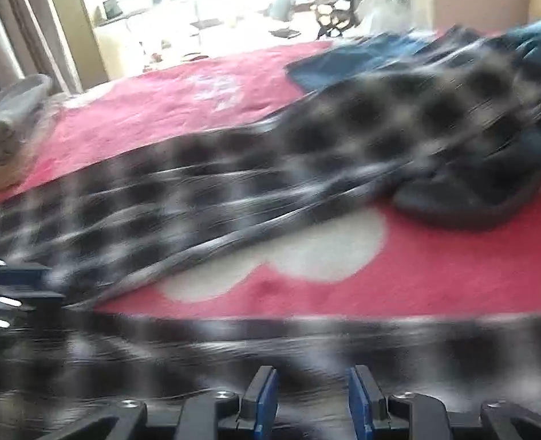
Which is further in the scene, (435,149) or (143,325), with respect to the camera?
(435,149)

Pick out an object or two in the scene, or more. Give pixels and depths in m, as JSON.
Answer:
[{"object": "dark garment", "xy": [467, 197], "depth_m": 0.326}, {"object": "bed", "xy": [433, 283], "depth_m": 0.288}]

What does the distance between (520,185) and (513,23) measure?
148.6cm

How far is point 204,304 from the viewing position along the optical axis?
0.316 meters

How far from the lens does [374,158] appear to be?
40.7 cm

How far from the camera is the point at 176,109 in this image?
0.599m

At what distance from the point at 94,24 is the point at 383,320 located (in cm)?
207.5

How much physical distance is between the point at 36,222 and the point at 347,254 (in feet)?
1.186

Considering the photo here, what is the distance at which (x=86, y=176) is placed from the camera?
1.638ft

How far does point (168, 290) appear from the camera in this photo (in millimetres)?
334

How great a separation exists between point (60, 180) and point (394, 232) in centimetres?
41.6

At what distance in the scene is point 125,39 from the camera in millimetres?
2114

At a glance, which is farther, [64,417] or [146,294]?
[146,294]

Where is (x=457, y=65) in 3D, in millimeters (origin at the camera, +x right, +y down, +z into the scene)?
(196, -173, 409)

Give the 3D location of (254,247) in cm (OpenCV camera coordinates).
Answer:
(-1.3, 2.3, 35.1)

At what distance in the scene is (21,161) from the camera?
0.559 m

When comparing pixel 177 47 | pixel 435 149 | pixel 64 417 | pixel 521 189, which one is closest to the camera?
pixel 64 417

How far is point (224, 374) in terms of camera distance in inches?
9.96
